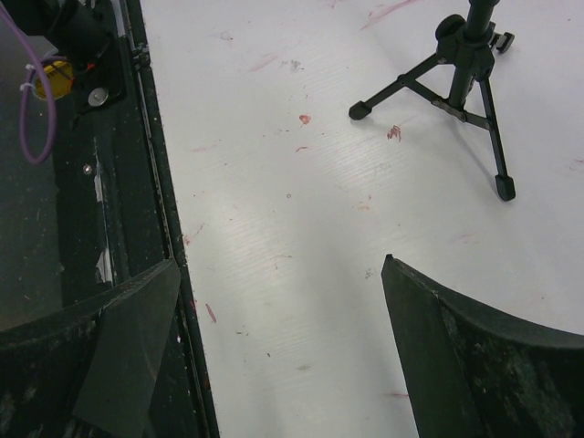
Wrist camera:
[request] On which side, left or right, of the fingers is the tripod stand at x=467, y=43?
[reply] Right
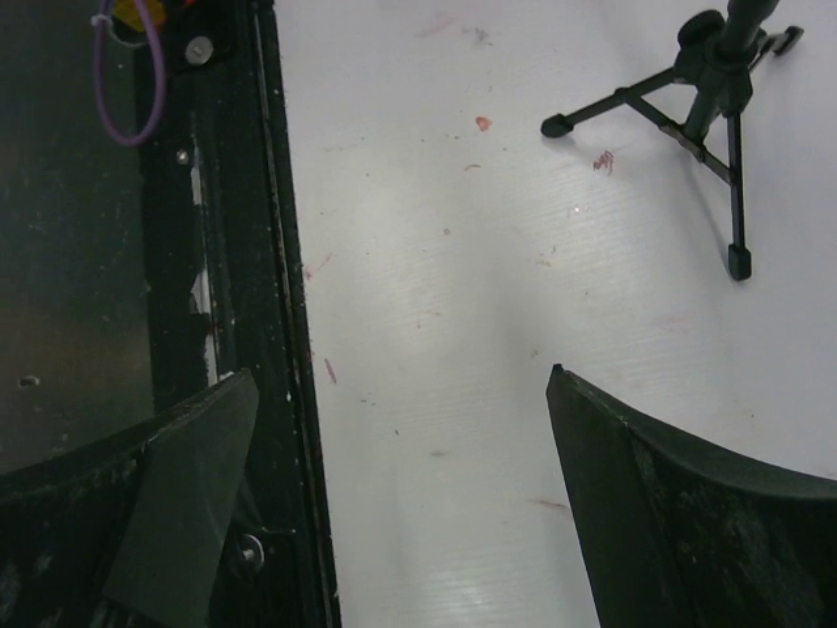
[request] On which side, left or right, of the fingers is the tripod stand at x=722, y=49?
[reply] Right
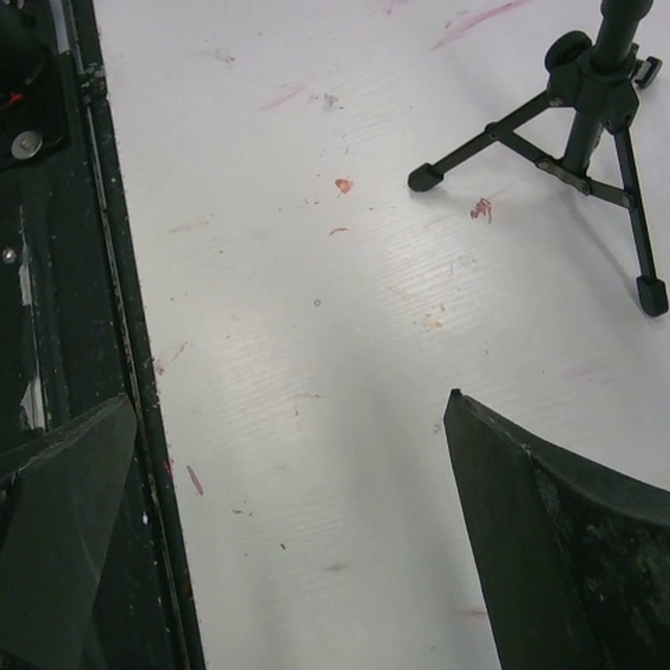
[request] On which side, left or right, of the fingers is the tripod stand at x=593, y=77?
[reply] Right
